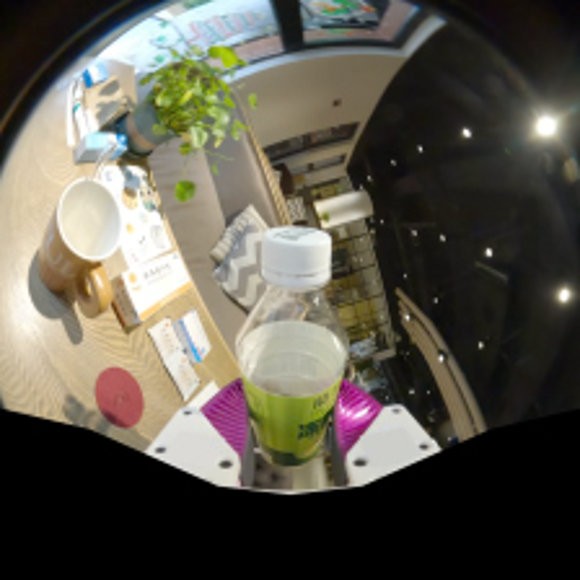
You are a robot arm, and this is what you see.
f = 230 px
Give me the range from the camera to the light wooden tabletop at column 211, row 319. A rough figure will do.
0.54 m.

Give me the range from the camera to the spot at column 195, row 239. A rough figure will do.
0.94 m.

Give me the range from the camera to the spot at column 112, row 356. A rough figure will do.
0.23 m.

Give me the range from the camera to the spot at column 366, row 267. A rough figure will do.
5.90 m.

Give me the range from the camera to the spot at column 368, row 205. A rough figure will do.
4.72 m.

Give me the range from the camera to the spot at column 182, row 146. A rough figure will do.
0.36 m.

